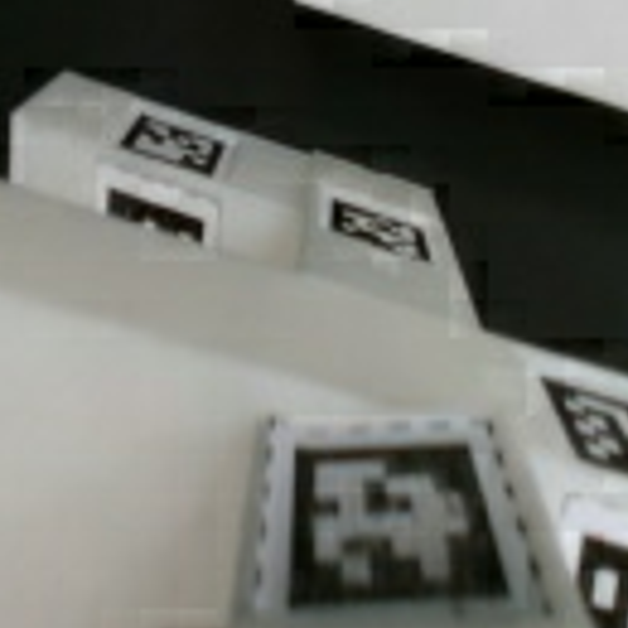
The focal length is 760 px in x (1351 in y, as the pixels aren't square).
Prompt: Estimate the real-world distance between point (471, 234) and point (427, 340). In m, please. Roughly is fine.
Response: About 0.09 meters

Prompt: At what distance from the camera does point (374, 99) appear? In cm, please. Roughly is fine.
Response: About 19 centimeters

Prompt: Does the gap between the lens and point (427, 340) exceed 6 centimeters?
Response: Yes

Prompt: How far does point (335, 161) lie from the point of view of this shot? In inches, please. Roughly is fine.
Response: About 7 inches

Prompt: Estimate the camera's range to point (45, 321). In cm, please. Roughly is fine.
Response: About 10 centimeters

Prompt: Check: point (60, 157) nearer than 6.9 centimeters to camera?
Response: No

